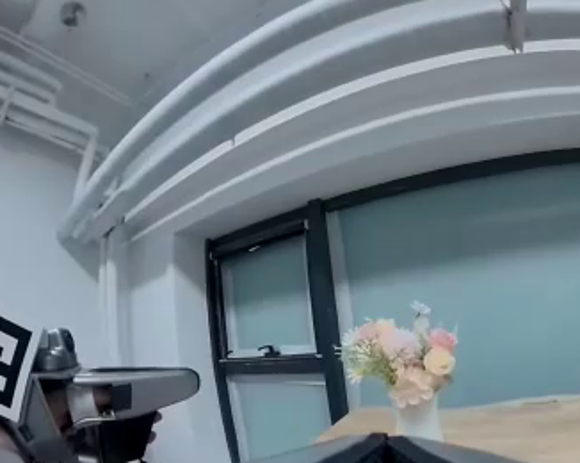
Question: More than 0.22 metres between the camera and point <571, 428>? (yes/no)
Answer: Yes.

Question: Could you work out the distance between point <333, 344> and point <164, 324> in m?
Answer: Around 1.19 metres.

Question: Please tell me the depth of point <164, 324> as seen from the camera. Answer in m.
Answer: Around 1.79 metres.

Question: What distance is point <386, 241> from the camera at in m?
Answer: Around 1.35 metres.

